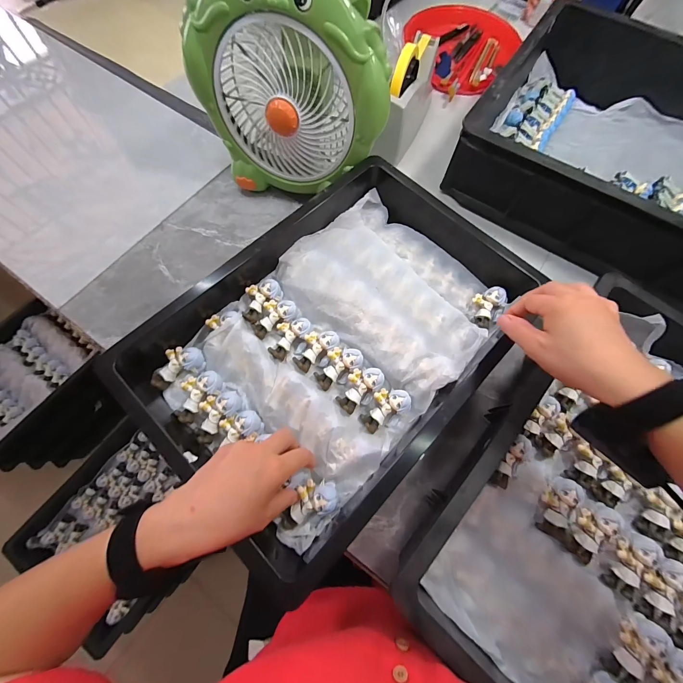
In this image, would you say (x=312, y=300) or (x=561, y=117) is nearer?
(x=312, y=300)

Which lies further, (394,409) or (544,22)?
(544,22)

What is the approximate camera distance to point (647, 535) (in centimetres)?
31.3

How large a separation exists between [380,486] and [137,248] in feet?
1.616

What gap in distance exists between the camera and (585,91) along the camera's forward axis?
0.571 m

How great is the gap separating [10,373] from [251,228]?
1.220 m

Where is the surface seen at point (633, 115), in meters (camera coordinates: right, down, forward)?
(0.544, -0.421, 0.551)

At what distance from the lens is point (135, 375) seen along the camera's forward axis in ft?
1.156

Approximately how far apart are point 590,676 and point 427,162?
2.309 ft

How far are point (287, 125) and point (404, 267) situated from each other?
9.34 inches

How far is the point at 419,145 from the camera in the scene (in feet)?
1.830

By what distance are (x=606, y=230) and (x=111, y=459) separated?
3.709 feet

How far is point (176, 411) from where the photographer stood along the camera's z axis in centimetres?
34.9

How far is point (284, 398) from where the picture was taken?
0.345 meters

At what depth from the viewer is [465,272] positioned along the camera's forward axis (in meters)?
0.430

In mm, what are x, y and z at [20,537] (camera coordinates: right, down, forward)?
(-758, 462, 698)

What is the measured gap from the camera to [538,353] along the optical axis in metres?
0.256

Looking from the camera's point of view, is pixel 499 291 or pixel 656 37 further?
pixel 656 37

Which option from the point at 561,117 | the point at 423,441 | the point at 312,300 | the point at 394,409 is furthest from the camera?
the point at 561,117

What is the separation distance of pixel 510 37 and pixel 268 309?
830mm

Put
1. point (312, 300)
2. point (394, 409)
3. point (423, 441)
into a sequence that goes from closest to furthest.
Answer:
point (423, 441), point (394, 409), point (312, 300)

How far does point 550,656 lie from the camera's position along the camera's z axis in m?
0.283

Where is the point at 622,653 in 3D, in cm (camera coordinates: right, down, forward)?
(26.4, 29.3, 27.7)
